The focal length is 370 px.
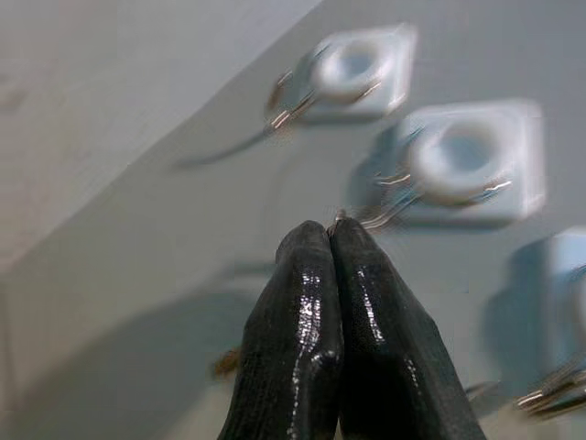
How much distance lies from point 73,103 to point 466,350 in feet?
0.881

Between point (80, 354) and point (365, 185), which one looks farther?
point (80, 354)

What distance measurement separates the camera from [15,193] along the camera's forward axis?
231 mm

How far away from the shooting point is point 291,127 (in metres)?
0.155

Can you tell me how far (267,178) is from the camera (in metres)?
0.151

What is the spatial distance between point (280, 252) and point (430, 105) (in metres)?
0.086

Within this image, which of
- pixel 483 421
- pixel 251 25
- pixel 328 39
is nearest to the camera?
pixel 483 421

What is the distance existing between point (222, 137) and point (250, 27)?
7.3cm

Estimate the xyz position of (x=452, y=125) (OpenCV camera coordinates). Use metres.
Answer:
(0.053, -0.029, 0.122)

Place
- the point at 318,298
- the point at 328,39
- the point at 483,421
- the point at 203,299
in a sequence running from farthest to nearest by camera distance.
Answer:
1. the point at 328,39
2. the point at 203,299
3. the point at 483,421
4. the point at 318,298

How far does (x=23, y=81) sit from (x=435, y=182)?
32.4 cm

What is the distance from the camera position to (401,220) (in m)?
0.119

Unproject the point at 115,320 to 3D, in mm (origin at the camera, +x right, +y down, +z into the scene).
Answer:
(-75, 45, 155)

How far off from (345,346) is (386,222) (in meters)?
0.065

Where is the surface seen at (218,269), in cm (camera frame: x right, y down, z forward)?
(-2.9, 2.2, 14.3)

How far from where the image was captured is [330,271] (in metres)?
0.074

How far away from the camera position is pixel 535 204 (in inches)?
4.16

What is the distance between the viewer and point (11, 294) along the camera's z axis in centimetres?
19.4

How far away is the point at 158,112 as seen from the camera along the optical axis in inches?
8.06

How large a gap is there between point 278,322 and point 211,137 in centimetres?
13.2

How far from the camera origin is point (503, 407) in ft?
0.289

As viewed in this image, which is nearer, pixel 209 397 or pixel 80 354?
pixel 209 397
